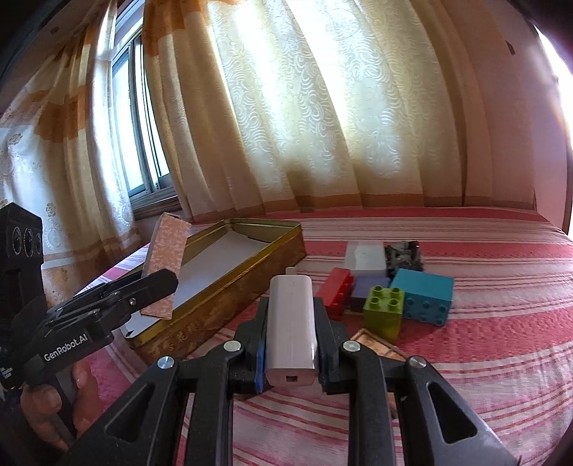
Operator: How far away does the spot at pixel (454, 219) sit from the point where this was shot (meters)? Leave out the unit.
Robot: 0.351
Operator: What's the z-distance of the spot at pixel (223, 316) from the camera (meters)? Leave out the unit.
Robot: 0.215
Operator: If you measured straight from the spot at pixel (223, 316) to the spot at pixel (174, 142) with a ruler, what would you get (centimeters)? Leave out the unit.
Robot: 60.5
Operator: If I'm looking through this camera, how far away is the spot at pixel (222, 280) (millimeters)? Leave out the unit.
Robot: 210
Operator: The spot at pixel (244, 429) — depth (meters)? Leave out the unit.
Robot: 0.114
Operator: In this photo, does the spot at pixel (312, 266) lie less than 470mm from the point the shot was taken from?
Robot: yes
